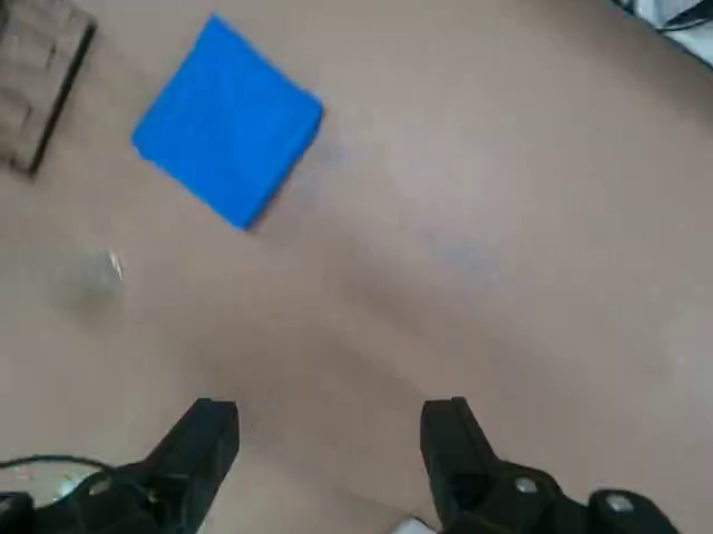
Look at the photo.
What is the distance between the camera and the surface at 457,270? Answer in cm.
roughly 53.2 centimeters
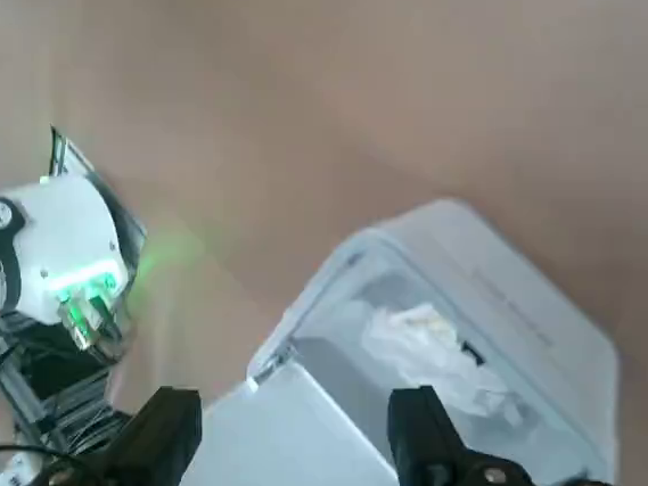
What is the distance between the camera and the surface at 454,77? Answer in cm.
roughly 26.8 centimeters
